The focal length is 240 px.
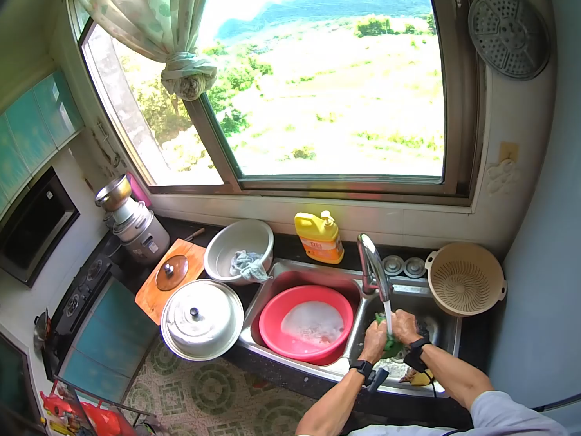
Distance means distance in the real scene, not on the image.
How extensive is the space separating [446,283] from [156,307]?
120.4 cm

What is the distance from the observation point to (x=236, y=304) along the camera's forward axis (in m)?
0.815

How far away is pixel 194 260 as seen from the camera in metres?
1.102

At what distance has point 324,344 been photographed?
81.0 centimetres

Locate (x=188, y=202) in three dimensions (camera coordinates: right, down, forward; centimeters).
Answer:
(-61.3, -9.1, 135.4)

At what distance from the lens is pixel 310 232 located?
80.5 cm

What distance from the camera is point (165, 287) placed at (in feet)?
3.300

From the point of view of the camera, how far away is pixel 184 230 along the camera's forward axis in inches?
74.15

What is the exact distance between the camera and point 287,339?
0.877 m

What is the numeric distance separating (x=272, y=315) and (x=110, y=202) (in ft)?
3.265

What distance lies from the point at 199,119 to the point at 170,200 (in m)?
0.780

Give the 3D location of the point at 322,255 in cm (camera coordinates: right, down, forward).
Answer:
(11.3, 13.4, 85.5)

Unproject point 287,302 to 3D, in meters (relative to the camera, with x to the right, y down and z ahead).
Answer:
(-0.013, 0.321, 0.881)

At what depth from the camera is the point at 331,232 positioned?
77.2 cm

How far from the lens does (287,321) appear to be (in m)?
0.916

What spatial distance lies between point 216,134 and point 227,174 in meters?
0.180

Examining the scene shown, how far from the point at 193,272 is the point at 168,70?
856 millimetres
